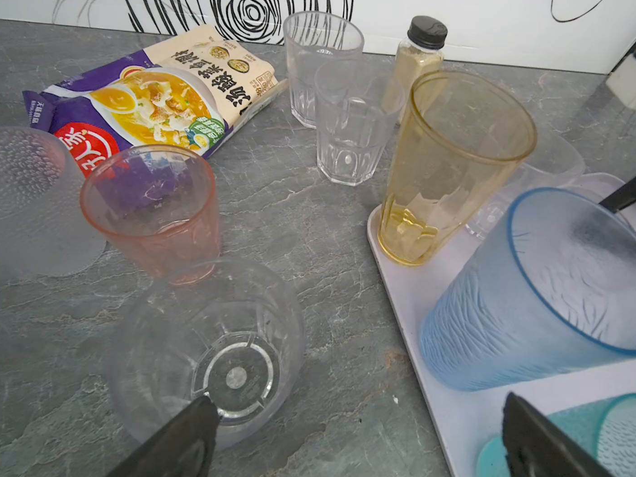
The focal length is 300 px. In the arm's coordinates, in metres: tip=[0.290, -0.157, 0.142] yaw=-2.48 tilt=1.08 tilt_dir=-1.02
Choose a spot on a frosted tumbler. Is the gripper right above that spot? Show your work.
Frosted tumbler: pixel (599, 303)
Where the gripper would land: (316, 439)
Offset right in the picture ≈ 0.148 m
Offset up in the picture ≈ 0.056 m
Picture right, in the arm's axes = (cos(yaw), sin(yaw)) = (cos(-2.48), sin(-2.48)) = (-0.789, -0.614)
Picture up, in the arm's axes = (-sin(yaw), cos(yaw)) = (0.614, -0.789)
Move = offset right × picture right + offset up × picture up = 0.148 × (-0.789, -0.614) + 0.056 × (0.614, -0.789) = (-0.082, -0.135) m
New position = tip + move = (0.290, -0.157) + (-0.082, -0.135) = (0.208, -0.292) m
Distance to move = √((-0.082)² + (-0.135)²) = 0.158 m
Lined up (within 0.02 m)? 0.158 ≥ 0.02, so no
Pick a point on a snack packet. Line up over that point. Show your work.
Snack packet: pixel (180, 92)
Where the gripper would land: (316, 439)
Offset right in the picture ≈ -0.165 m
Offset up in the picture ≈ 0.286 m
Picture right, in the arm's axes = (cos(yaw), sin(yaw)) = (cos(-2.48), sin(-2.48)) = (-0.789, -0.614)
Picture up, in the arm's axes = (-sin(yaw), cos(yaw)) = (0.614, -0.789)
Move = offset right × picture right + offset up × picture up = -0.165 × (-0.789, -0.614) + 0.286 × (0.614, -0.789) = (0.306, -0.124) m
New position = tip + move = (0.290, -0.157) + (0.306, -0.124) = (0.596, -0.281) m
Distance to move = √(0.306² + (-0.124)²) = 0.330 m
Already lined up (within 0.02 m)? 0.330 ≥ 0.02, so no
